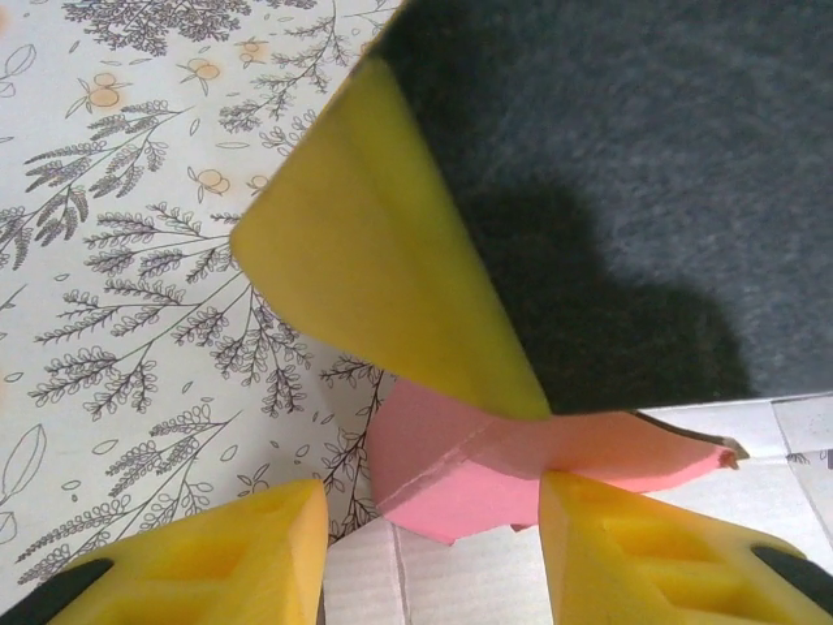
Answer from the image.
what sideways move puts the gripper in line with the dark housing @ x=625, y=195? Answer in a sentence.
The left/right gap between the gripper fingers and the dark housing @ x=625, y=195 measures 1.4 centimetres to the right.
